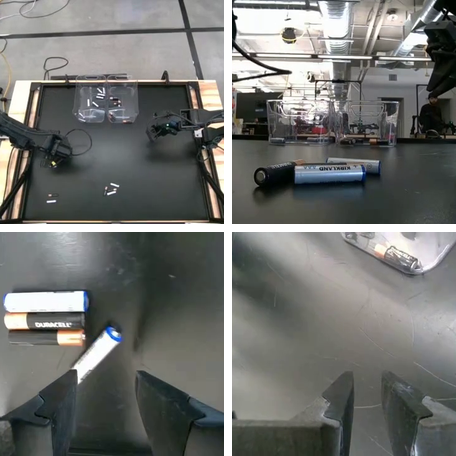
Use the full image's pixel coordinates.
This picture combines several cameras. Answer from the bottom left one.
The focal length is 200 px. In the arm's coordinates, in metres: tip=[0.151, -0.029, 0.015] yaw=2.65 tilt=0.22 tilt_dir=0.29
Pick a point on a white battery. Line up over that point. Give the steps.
White battery: pixel (45, 301)
Going straight down, the gripper lands at: (108, 368)
Error right in the image ~ -0.031 m
Error up in the image ~ 0.041 m
Image right, in the arm's axes = (cos(yaw), sin(yaw)) = (cos(2.65), sin(2.65)) = (-0.882, 0.472)
Image up, in the arm's axes = (-sin(yaw), cos(yaw)) = (-0.472, -0.882)
Move = error right * image right + error up * image up = -0.031 * (-0.882, 0.472) + 0.041 * (-0.472, -0.882) = (0.008, -0.051) m
New position = tip + move = (0.151, -0.029) + (0.008, -0.051) = (0.159, -0.080) m
Length of the move = sqrt(0.008**2 + (-0.051)**2) = 0.052 m
Lined up before moving (within 0.02 m)? 0.052 >= 0.02, so no
